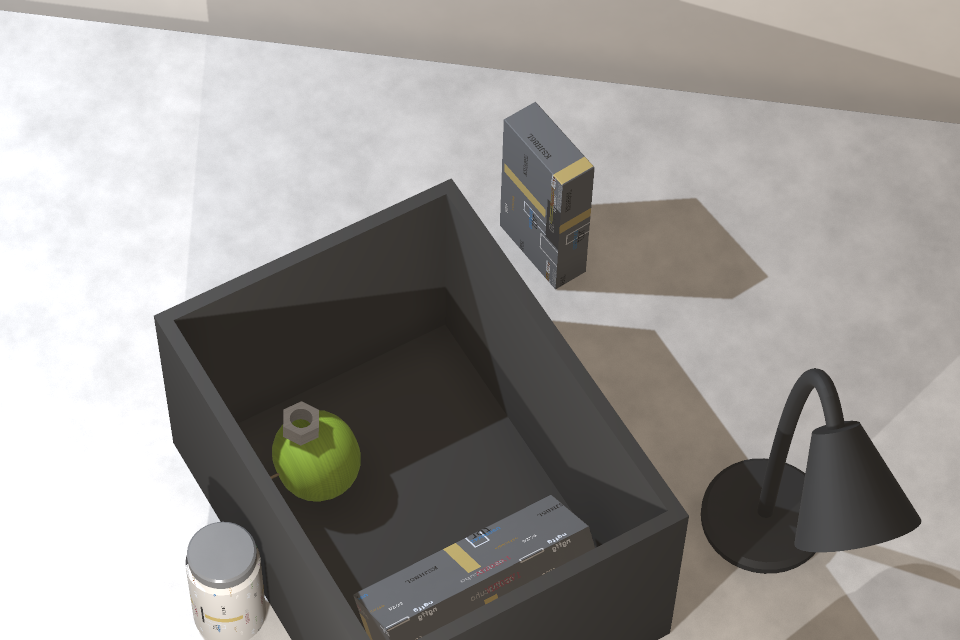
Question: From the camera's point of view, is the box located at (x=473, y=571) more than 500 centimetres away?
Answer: No.

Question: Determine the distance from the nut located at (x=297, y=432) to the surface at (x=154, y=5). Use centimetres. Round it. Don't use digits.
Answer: Sixty centimetres.

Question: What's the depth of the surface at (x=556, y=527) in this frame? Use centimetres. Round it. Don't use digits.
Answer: Two hundred forty-six centimetres.

